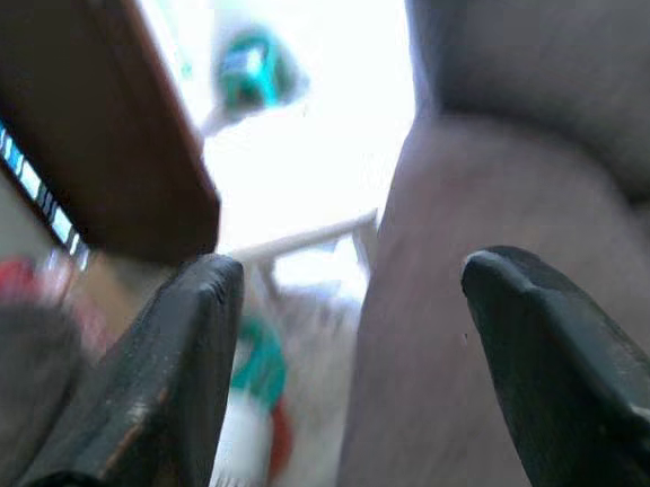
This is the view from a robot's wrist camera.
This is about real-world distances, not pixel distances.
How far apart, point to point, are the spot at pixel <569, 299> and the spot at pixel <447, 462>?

203 millimeters.

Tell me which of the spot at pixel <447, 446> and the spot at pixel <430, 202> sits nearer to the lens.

The spot at pixel <447, 446>.

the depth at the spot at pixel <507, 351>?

86 millimeters.

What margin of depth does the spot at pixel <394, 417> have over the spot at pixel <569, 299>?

208 millimeters.

